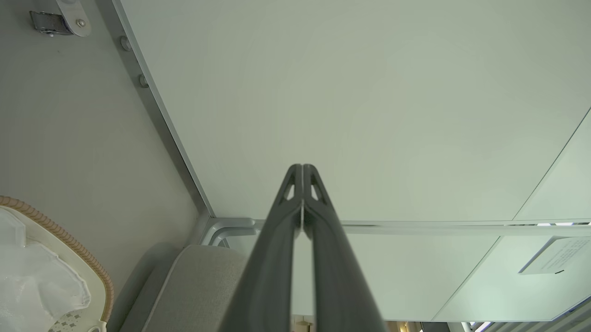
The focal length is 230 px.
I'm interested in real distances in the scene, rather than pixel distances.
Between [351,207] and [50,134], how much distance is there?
814mm

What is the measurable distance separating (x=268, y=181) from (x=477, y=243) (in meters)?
0.843

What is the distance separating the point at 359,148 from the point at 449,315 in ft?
4.549

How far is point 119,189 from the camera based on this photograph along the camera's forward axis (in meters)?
0.560

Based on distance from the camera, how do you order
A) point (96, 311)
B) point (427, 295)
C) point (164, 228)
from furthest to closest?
point (427, 295) > point (164, 228) > point (96, 311)

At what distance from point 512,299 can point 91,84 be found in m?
1.983

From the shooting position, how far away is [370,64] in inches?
19.99

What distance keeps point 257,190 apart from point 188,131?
0.968 feet

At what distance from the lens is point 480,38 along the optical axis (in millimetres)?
450

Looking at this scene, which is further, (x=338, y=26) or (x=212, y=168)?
(x=212, y=168)

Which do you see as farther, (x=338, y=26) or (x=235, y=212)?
(x=235, y=212)

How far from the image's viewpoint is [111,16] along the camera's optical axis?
1.750 feet

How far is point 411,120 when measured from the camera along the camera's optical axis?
57.7 centimetres

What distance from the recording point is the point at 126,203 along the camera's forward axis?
58.4 centimetres

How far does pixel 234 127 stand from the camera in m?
0.645

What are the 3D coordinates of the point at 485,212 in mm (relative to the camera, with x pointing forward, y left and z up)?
(762, -659, -189)

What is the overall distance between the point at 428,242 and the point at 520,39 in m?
0.725

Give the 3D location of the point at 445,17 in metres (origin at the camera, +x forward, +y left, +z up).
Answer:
(0.436, -0.299, 0.281)

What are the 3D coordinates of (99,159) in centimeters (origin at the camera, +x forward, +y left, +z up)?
(51.0, 45.6, -0.2)

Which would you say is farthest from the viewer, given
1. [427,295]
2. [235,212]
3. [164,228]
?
[427,295]

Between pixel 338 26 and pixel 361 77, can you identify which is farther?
pixel 361 77

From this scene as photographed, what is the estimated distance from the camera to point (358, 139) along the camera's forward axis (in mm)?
633

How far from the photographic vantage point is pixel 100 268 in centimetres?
35.6
